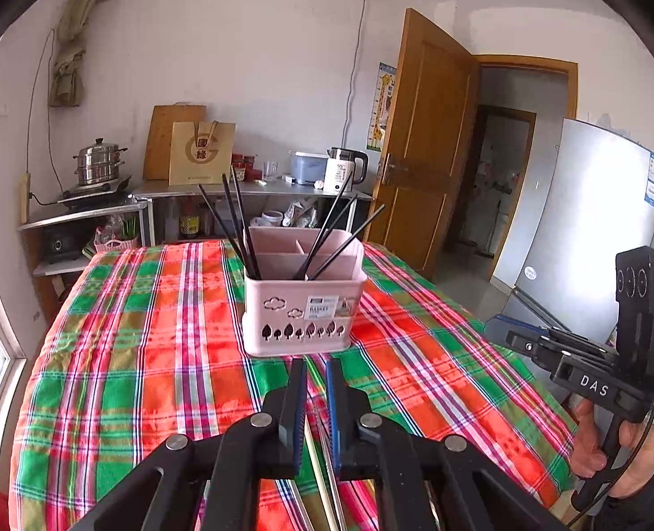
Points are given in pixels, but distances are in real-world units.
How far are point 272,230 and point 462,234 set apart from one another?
3.625m

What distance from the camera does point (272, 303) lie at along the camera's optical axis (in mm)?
304

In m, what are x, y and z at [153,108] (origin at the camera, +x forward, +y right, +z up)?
(1.116, -0.939, 0.912)

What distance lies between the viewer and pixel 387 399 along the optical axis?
0.971 feet

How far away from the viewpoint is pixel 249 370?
0.298 m

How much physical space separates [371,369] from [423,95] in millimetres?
1564

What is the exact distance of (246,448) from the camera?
60 mm

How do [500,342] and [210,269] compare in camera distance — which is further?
[210,269]

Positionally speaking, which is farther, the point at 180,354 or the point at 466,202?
the point at 466,202

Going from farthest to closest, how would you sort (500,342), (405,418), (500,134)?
(500,134)
(405,418)
(500,342)

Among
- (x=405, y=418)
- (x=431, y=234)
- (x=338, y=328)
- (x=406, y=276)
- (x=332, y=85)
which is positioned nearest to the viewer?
(x=405, y=418)

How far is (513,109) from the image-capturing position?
2116 millimetres

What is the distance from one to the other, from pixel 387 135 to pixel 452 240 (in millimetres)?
2369

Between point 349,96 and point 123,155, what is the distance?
1.420m

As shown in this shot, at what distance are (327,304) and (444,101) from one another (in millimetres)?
1695

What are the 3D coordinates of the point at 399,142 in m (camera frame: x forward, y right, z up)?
(1.371, 0.399, 0.685)

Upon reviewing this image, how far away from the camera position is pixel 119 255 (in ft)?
1.600

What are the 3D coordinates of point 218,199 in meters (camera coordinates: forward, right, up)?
(1.416, -0.594, 0.377)

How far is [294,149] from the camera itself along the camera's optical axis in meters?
1.589

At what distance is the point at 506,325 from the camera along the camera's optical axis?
0.166 metres

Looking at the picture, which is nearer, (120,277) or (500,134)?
(120,277)

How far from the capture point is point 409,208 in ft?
5.358

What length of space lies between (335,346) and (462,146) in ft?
6.148
